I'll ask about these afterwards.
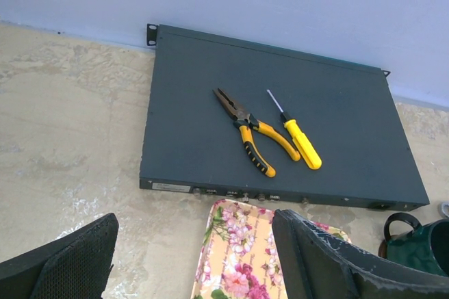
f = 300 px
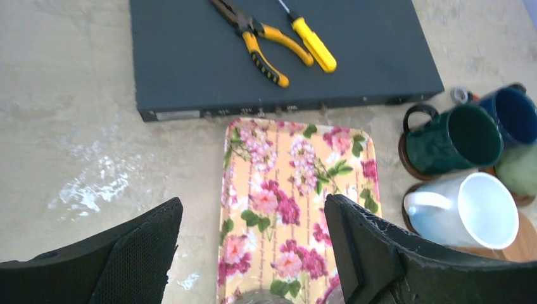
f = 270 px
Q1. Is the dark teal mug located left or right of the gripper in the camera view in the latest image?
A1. right

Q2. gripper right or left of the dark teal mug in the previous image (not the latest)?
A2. left

